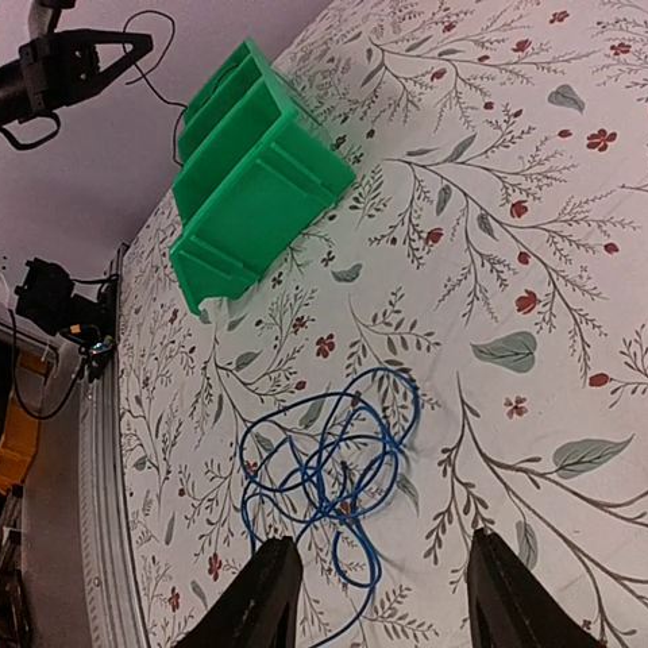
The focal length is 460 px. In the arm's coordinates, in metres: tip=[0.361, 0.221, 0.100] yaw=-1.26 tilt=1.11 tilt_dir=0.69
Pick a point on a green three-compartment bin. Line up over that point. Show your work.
Green three-compartment bin: at (262, 172)
Where the gripper would land: (526, 552)
Gap right in the image ≈ -0.118 m
Gap up in the image ≈ 0.241 m
Image right, in the arm's axes = (cos(yaw), sin(yaw)) = (cos(-1.26), sin(-1.26)) = (0.306, -0.952)
Image up, in the arm's axes = (-sin(yaw), cos(yaw)) = (0.952, 0.306)
Move = gap right × image right + gap up × image up = -0.118 × (0.306, -0.952) + 0.241 × (0.952, 0.306) = (0.193, 0.186) m
Target = tip + move = (0.361, 0.221) + (0.193, 0.186) = (0.554, 0.407) m
Distance to move = √(0.193² + 0.186²) = 0.268 m
Already lined up (within 0.02 m)? 0.268 ≥ 0.02, so no
